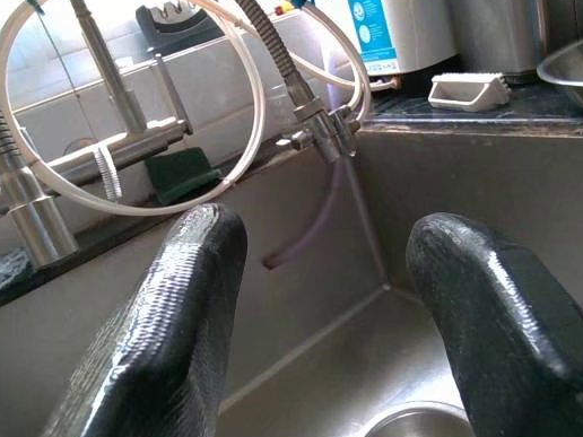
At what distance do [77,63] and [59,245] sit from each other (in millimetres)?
275

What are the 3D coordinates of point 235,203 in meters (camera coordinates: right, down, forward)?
(-0.056, -0.015, 0.462)

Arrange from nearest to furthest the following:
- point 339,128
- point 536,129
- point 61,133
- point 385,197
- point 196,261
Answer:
point 196,261 < point 536,129 < point 339,128 < point 61,133 < point 385,197

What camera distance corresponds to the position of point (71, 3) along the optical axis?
38.4 cm

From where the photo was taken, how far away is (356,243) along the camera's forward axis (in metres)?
0.545

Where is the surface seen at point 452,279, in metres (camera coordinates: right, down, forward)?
(0.030, 0.011, 0.084)

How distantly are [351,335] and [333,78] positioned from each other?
0.291 metres

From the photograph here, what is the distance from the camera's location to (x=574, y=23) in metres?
0.380

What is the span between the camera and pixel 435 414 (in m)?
0.350

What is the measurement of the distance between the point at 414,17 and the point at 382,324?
0.337m

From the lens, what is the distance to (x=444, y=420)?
0.347 metres

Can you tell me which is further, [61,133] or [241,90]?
[241,90]

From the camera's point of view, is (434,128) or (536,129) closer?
(536,129)

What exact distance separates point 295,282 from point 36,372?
260 mm

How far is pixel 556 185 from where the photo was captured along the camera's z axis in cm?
31.4

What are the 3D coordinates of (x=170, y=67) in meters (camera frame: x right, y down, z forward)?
(-0.126, -0.158, 0.465)

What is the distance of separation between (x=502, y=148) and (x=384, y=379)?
25.6 centimetres

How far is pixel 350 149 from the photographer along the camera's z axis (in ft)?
1.231

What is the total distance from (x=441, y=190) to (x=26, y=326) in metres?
0.380

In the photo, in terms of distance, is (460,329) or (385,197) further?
(385,197)

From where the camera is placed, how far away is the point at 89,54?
1.413 ft

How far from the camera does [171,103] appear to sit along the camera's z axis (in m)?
0.438

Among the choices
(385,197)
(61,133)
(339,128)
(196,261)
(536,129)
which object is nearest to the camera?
(196,261)
